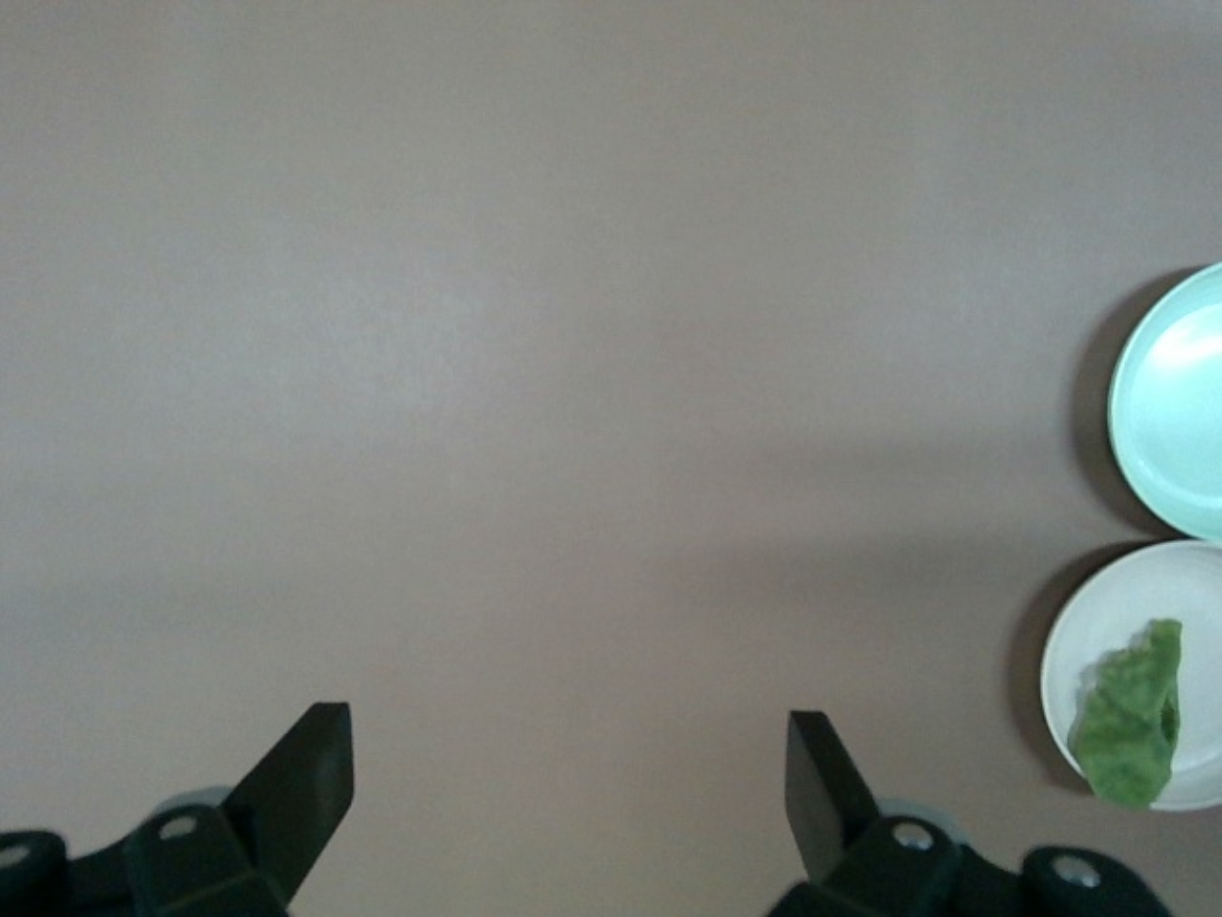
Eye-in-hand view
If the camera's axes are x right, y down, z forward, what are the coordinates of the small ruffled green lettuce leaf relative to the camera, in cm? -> (35.9, 18.9, 51.6)
